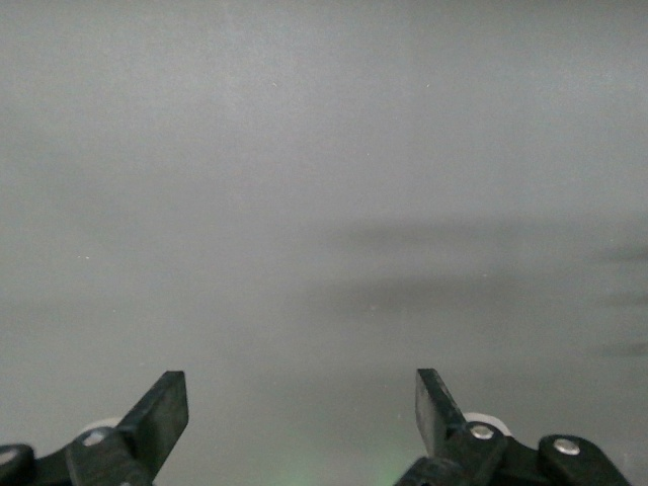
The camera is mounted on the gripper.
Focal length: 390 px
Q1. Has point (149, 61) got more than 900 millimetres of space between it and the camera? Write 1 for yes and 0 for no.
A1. 0

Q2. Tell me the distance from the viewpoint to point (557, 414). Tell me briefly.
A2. Point (557, 414) sits 593 millimetres from the camera.

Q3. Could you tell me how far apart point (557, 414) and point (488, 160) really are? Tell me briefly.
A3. In the real scene, point (557, 414) and point (488, 160) are separated by 407 millimetres, point to point.

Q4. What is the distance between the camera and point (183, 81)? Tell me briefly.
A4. Point (183, 81) lies at roughly 462 millimetres from the camera.

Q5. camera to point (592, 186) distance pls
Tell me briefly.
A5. The camera sees point (592, 186) at a depth of 499 millimetres.

